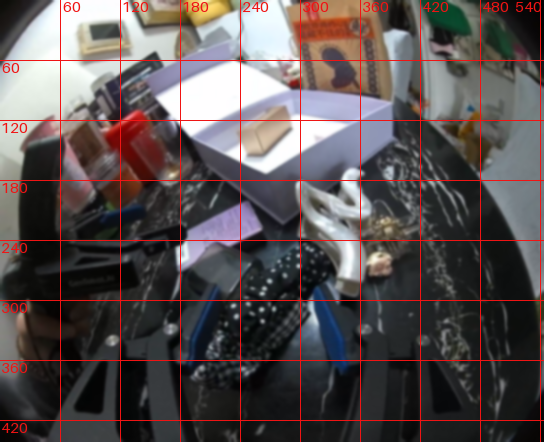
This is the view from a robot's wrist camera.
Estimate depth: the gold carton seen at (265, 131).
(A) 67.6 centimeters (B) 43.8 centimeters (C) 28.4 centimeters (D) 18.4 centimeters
C
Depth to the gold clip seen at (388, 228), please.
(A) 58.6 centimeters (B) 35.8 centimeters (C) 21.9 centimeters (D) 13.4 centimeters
D
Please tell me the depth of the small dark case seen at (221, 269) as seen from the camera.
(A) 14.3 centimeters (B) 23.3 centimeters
A
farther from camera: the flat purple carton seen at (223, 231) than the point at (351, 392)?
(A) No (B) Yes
B
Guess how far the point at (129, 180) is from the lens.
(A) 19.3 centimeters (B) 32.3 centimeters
B
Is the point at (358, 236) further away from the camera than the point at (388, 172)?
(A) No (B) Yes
A
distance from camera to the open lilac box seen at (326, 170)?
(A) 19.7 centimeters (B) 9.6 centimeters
A
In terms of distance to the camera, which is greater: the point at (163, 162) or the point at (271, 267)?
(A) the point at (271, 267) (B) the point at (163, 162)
B
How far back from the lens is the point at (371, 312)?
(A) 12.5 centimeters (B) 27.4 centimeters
A
